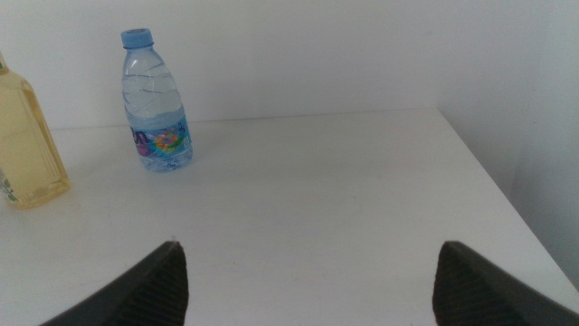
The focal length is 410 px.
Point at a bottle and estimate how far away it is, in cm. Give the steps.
Pixel: (154, 105)
Edge pixels: (131, 30), (171, 169)
Apparent size = sqrt((171 - 131)^2 + (169 - 30)^2) = 145 px
Physical size ≈ 16.8 cm
Depth = focal length * physical size / apparent size = 410 * 16.8 / 145 = 47.5 cm
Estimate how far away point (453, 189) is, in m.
0.445
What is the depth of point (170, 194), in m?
0.474
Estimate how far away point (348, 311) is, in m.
0.312
